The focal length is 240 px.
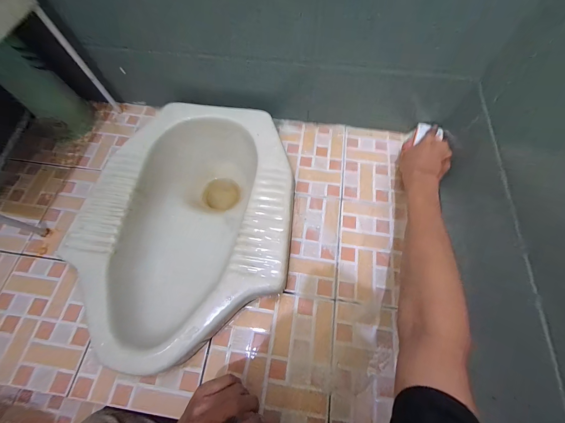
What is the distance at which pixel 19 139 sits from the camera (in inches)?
21.89

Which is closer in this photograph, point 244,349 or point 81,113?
point 244,349

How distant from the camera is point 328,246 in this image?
0.471m

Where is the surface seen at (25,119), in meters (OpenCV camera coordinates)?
(-0.570, -0.206, 0.543)

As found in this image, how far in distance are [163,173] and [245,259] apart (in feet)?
0.963

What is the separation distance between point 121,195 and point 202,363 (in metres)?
0.370

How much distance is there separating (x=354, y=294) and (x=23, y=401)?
0.697 m

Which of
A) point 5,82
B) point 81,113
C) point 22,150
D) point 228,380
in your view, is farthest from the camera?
point 81,113

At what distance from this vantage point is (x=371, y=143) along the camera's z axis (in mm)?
576

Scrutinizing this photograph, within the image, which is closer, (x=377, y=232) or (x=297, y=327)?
(x=297, y=327)

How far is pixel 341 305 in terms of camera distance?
0.430 metres

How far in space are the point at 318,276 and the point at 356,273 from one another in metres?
0.071

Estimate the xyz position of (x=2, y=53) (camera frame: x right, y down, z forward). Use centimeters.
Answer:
(-47.7, -27.0, 41.7)

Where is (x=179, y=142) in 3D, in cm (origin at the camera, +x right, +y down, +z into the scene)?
(-23.7, -15.9, 56.7)

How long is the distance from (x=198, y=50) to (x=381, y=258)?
599 millimetres

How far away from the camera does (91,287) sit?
0.422 meters

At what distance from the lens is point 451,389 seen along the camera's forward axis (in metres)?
0.212

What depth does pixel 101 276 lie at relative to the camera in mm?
419

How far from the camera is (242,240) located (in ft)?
1.378

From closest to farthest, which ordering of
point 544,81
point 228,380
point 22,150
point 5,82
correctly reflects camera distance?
point 228,380 → point 544,81 → point 5,82 → point 22,150

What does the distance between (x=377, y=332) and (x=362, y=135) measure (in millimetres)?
424

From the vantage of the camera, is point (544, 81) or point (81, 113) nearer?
point (544, 81)

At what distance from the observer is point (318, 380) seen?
385 millimetres
